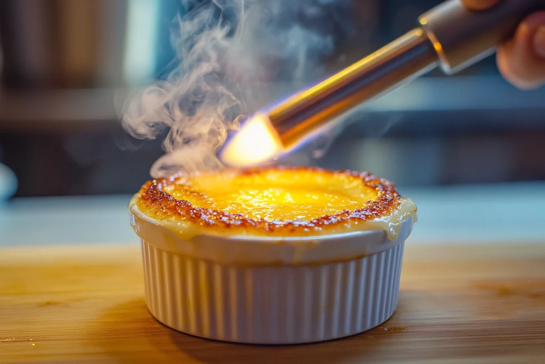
Q: Please verify whether the lens is less than 0.5 m from the white ceramic ramekin.
A) Yes
B) No
A: A
Q: Please verify whether the lens is less than 0.5 m from the spot at x=283, y=300.
A) Yes
B) No
A: A
Q: Please verify whether the lens is less than 0.5 m from the spot at x=278, y=119.
A) No
B) Yes
A: B
Q: Please verify whether the lens is less than 0.1 m from the spot at x=474, y=22.
A) No
B) Yes
A: A
